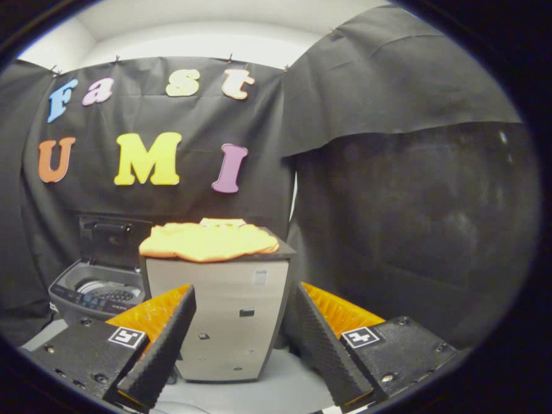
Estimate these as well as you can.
the surface at 349,102 to the perforated metal drum at pixel 109,290 dist (centimetres) = 119.8
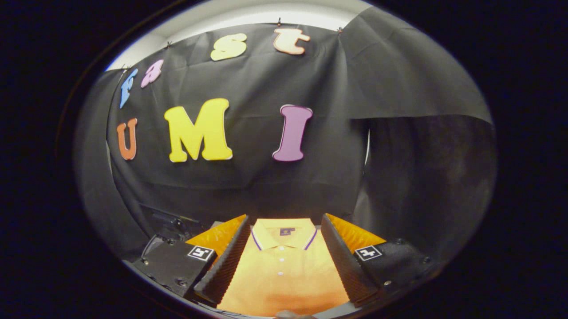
the surface at 351,111 to the surface at 392,91 dist (centimetres) = 23.2
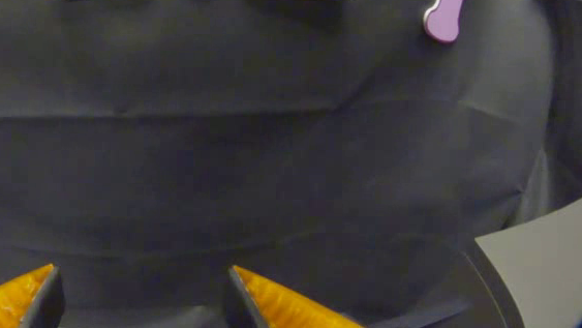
the surface at 427,162 to the surface at 215,202 dist (centimetres) = 35.1
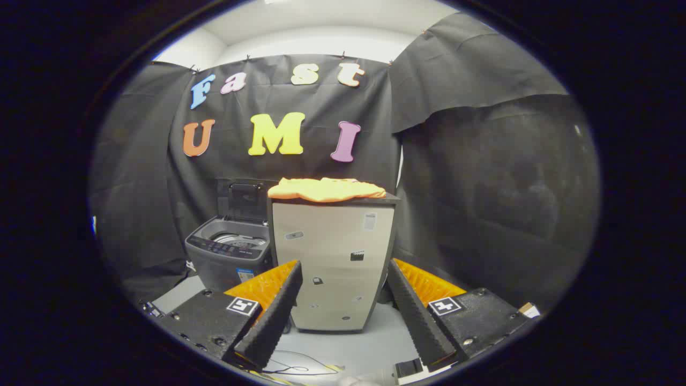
the orange clothes at pixel 327,189 to the cabinet at pixel 332,257 dist (centimetres) = 23.1
